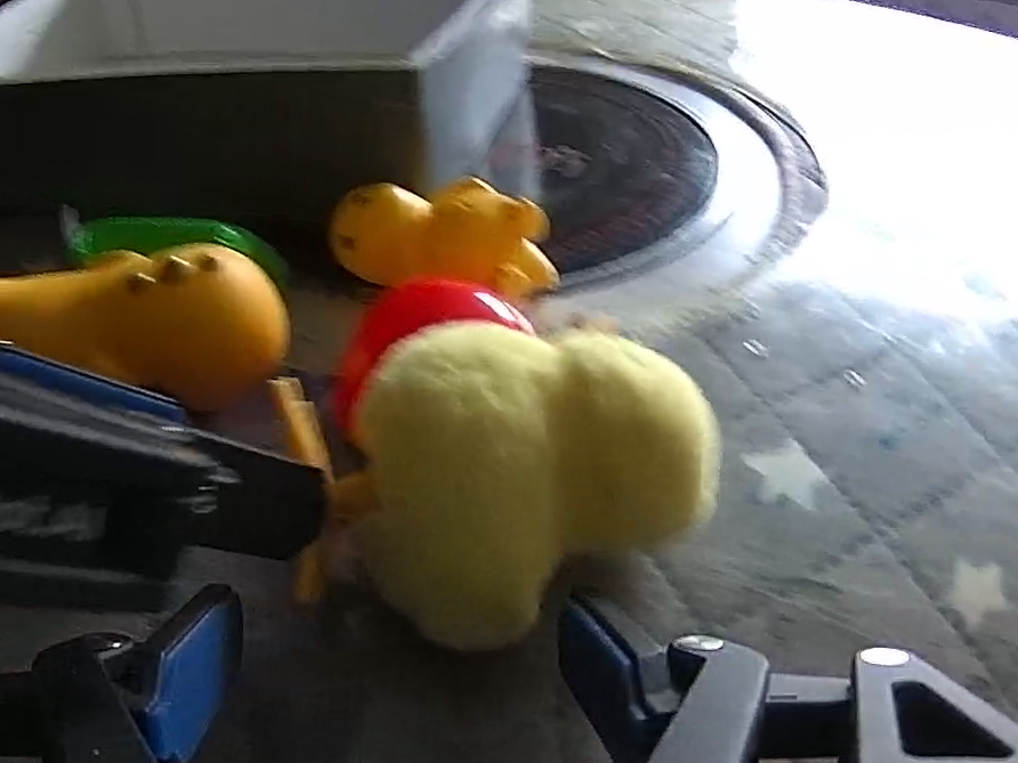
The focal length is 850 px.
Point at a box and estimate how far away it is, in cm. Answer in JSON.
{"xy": [231, 83], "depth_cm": 27.0}
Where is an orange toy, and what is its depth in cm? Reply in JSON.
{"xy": [471, 233], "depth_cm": 26.3}
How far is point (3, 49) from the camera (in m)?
0.406
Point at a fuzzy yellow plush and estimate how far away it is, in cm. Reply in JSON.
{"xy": [510, 449], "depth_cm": 16.0}
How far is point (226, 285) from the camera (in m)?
0.216
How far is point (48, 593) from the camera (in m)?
0.088
